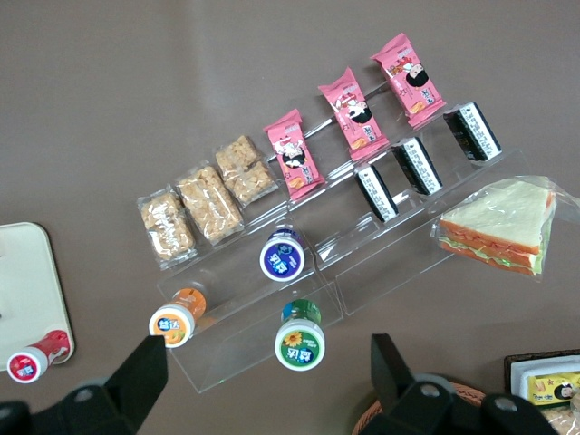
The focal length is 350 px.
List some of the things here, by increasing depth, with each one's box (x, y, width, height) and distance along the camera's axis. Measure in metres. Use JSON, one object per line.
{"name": "wrapped sandwich", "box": [437, 177, 119, 99], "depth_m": 0.361}
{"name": "white bottle green lid", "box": [275, 318, 50, 54], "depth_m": 0.380}
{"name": "white bottle green lid", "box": [149, 304, 46, 44], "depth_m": 0.446}
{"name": "pink snack packet", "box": [371, 33, 74, 95], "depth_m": 0.494}
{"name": "pink snack packet", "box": [319, 68, 70, 92], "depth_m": 0.508}
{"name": "pink snack packet", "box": [264, 109, 60, 91], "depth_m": 0.519}
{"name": "white bottle red label", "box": [7, 330, 64, 53], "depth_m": 0.559}
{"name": "yellow snack packet", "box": [527, 372, 53, 34], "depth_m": 0.574}
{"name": "clear plastic tray", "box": [323, 150, 206, 165], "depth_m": 0.601}
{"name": "clear plastic tray", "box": [170, 276, 173, 116], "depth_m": 0.631}
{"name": "white cutting board", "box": [0, 222, 74, 149], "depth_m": 0.634}

